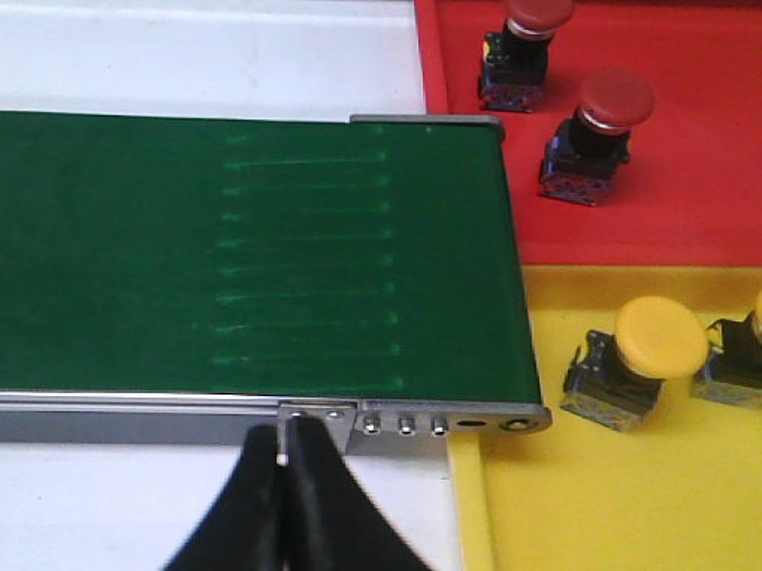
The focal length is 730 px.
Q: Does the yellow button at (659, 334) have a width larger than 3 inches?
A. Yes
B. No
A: B
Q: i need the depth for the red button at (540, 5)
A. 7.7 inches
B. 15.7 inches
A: B
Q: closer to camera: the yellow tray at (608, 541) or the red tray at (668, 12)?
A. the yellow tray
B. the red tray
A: A
